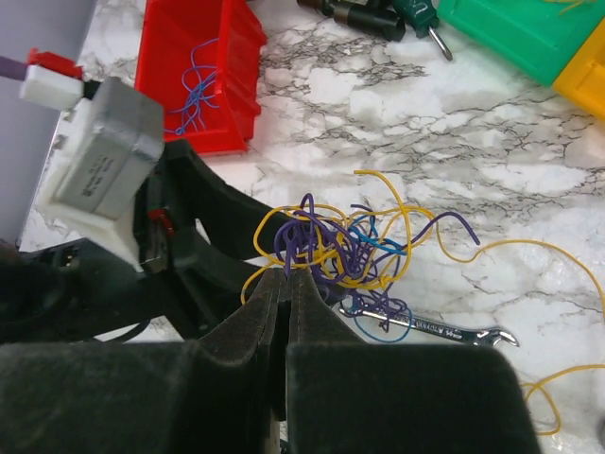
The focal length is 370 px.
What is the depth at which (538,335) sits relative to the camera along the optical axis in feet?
0.936

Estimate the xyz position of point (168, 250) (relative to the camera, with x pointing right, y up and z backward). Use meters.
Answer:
(-0.065, -0.010, -0.177)

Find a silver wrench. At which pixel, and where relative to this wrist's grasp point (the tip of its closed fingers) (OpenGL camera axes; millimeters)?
[444,330], offset (123, -65, -160)

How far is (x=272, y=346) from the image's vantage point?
7.5 cm

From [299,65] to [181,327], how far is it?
32.5cm

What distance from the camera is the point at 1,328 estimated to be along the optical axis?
0.568ft

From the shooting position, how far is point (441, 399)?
1.20 inches

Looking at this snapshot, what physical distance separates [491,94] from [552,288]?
0.570 feet

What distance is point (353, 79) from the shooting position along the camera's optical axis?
1.267 ft

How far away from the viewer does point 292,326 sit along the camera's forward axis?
8.7cm

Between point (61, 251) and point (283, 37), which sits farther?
point (283, 37)

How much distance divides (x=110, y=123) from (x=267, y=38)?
1.201ft

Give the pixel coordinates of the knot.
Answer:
(354, 248)

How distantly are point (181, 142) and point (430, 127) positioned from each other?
0.236 m

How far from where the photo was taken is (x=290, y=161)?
0.400 metres

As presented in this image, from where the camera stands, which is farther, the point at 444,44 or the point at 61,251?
the point at 444,44

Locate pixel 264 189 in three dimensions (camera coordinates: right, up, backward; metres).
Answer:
(-0.045, 0.043, -0.408)

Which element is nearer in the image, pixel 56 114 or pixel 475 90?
pixel 475 90

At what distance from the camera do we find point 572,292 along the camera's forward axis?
281 mm
